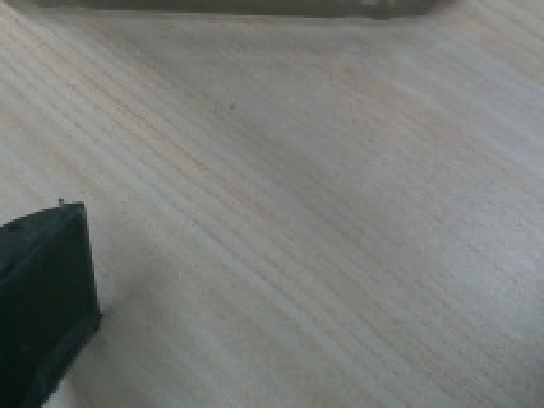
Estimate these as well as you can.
(1) Is it the spot at pixel column 98, row 355 or the spot at pixel column 532, row 26 that's farther from the camera?
Solution: The farther one is the spot at pixel column 532, row 26.
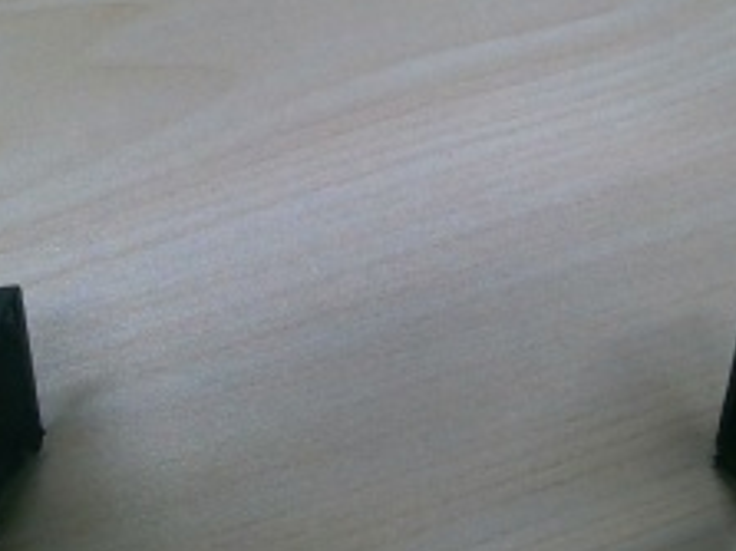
(2) Is it the spot at pixel column 608, row 196 or the spot at pixel column 265, row 483 that's farther from the camera?
Solution: The farther one is the spot at pixel column 608, row 196.
